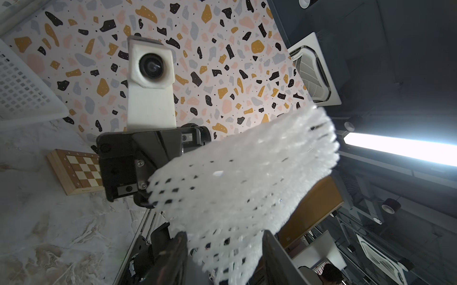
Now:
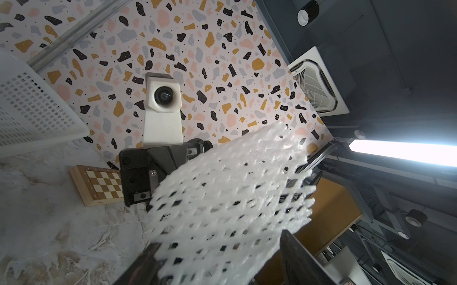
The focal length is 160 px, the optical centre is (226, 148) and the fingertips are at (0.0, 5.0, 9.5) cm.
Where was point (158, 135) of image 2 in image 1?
[146, 117]
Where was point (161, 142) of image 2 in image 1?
[150, 125]
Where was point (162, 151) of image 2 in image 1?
[150, 137]
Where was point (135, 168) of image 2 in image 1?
[118, 156]
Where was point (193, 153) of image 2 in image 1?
[188, 140]
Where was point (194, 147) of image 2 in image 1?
[189, 132]
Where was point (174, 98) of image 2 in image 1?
[165, 70]
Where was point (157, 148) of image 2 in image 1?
[145, 133]
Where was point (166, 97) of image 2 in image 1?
[155, 68]
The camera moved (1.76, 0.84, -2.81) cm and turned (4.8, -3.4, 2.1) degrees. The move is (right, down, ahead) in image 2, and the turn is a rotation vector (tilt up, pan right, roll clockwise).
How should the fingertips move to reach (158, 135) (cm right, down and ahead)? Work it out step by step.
In image 1: (146, 117)
Lens distortion: small
With the camera's turn undone = (146, 117) rotated by (-4.8, 3.4, -2.1) degrees = (158, 134)
Shift in y = 134 − 135 = -1 px, too small to triangulate
Depth by eye ≈ 19.3 cm
Right of the camera = (x − centre x) × depth ÷ focal length = (158 − 226) × 19.3 ÷ 160 = -8.2 cm
Down from the camera = (y − centre y) × depth ÷ focal length = (135 − 148) × 19.3 ÷ 160 = -1.6 cm
From the fingertips = (right, down, depth) − fingertips = (-8.2, -1.6, 19.3) − (0.0, 5.0, 9.5) = (-8.2, -6.6, 9.8) cm
Between the fingers? no
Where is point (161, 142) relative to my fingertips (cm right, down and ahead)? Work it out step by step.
In image 1: (150, 125)
Lens distortion: small
With the camera's turn undone = (150, 125) rotated by (-4.8, 3.4, -2.1) degrees = (161, 141)
Shift in y = 141 − 142 = -1 px, too small to triangulate
Depth by eye ≈ 19.7 cm
Right of the camera = (x − centre x) × depth ÷ focal length = (161 − 226) × 19.7 ÷ 160 = -8.0 cm
Down from the camera = (y − centre y) × depth ÷ focal length = (142 − 148) × 19.7 ÷ 160 = -0.7 cm
From the fingertips = (right, down, depth) − fingertips = (-8.0, -0.7, 19.7) − (0.0, 5.0, 9.5) = (-8.0, -5.7, 10.2) cm
Between the fingers? no
